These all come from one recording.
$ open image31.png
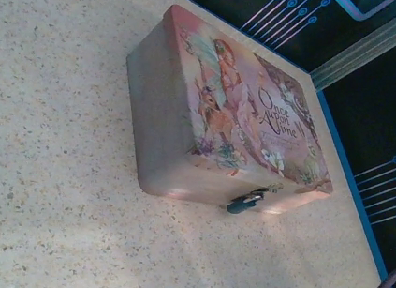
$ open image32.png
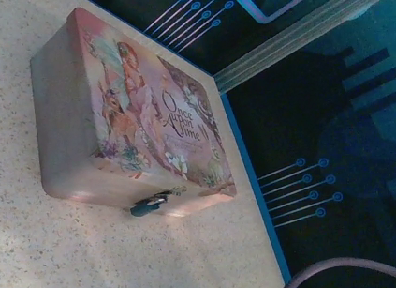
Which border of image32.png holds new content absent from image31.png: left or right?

right

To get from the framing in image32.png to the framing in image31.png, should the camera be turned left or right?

left

